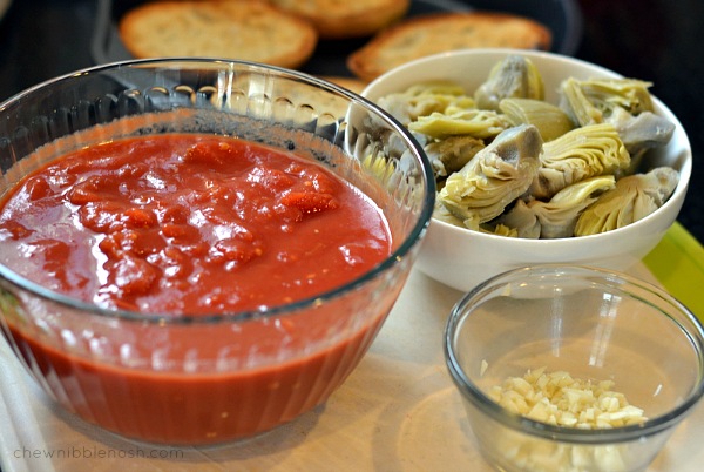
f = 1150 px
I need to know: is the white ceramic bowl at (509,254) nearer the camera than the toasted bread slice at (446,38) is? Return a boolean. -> true
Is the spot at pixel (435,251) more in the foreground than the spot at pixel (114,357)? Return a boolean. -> false
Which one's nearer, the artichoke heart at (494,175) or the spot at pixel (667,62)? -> the artichoke heart at (494,175)
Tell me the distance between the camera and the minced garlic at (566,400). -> 43.7 cm
